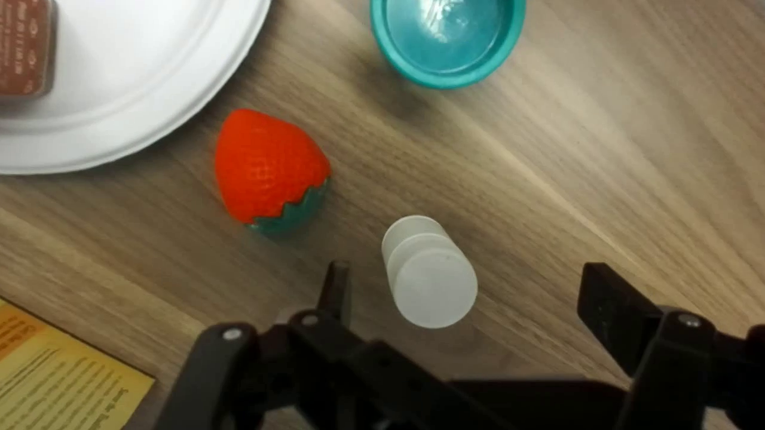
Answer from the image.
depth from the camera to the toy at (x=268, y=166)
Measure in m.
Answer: 0.163
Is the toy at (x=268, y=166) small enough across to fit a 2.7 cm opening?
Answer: Nope.
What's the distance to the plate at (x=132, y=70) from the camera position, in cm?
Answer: 18.5
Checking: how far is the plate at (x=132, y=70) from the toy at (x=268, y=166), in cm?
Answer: 8.0
